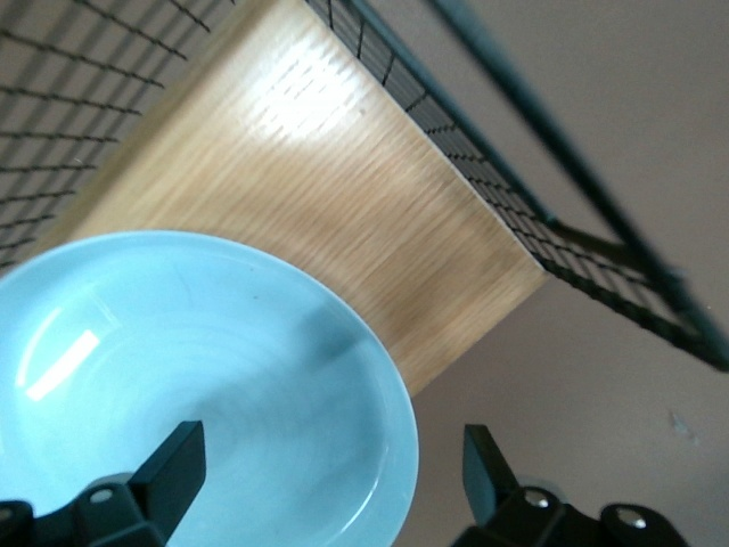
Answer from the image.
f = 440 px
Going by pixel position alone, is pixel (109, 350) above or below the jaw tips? above
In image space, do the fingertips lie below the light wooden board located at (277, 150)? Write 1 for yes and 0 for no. 1
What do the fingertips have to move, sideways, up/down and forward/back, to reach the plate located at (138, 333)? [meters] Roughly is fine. left: 0.08 metres; up: 0.04 metres; forward: 0.01 metres
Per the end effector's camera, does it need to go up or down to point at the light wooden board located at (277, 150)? up
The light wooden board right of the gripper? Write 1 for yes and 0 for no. 0
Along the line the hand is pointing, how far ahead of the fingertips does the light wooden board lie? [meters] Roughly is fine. 0.01 metres
